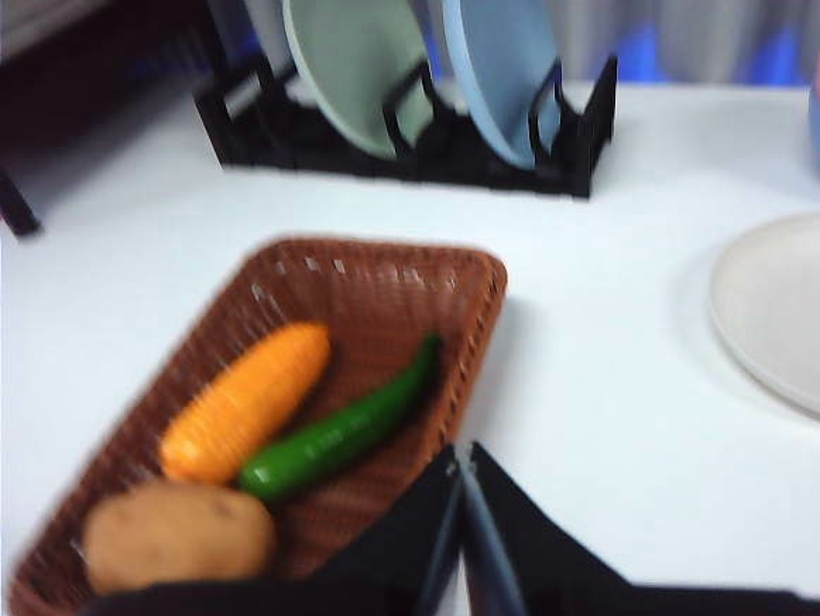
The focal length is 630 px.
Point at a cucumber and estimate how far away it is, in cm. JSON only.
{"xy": [346, 431], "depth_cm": 37.1}
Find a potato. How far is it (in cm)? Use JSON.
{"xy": [177, 534], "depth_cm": 30.3}
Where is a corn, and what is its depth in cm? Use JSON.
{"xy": [243, 400], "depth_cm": 37.3}
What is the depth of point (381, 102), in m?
0.64
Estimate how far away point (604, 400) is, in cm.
41.8
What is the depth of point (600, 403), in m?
0.42
